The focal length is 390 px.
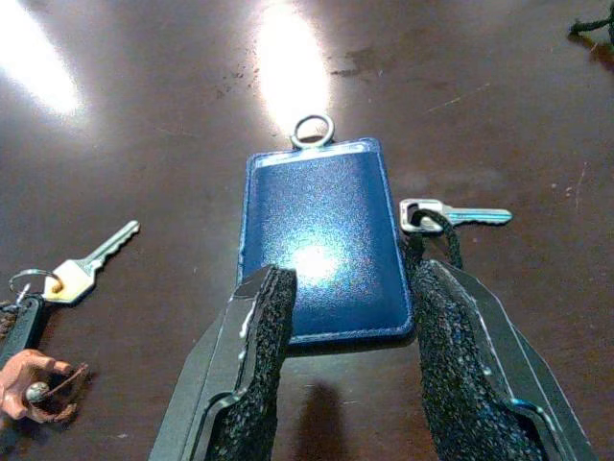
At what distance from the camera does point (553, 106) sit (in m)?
0.20

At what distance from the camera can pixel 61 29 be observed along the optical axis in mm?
328

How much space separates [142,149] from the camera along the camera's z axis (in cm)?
22.5

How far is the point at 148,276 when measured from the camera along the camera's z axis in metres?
0.18

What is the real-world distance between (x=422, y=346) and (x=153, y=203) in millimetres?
157

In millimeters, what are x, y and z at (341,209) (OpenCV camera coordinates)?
(13, -9, 172)

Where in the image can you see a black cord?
[455, 248]

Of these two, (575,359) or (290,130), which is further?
(290,130)

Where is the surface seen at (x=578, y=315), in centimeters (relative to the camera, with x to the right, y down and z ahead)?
(9.6, 3.1, 13.9)

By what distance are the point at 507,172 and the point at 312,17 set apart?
0.19 meters

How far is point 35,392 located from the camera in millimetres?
141

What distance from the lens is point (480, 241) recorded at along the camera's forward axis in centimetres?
16.1

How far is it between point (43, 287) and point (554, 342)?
0.21 meters

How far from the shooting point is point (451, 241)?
0.15 meters

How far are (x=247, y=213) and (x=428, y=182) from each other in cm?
8.5

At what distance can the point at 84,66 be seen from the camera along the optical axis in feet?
0.95

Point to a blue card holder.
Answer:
(321, 241)

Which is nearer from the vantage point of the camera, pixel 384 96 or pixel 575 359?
pixel 575 359

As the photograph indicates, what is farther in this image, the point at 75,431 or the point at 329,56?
the point at 329,56
